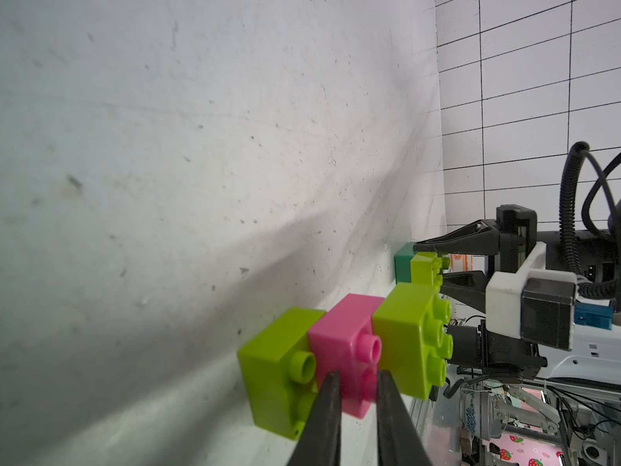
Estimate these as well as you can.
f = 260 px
Would the tool's pointing direction hit within 0.016 metres of the lime brick at pixel 408,338? True or false? -> False.
How far off is the pink brick at pixel 344,343 from whoever took this picture? -> 0.089 metres.
Follow the gripper's pointing line: does it get within 0.016 metres of the bumps at pixel 440,335? True or false? -> False.
In this picture, how far from the camera is the bumps at pixel 440,335? -> 0.103 metres.
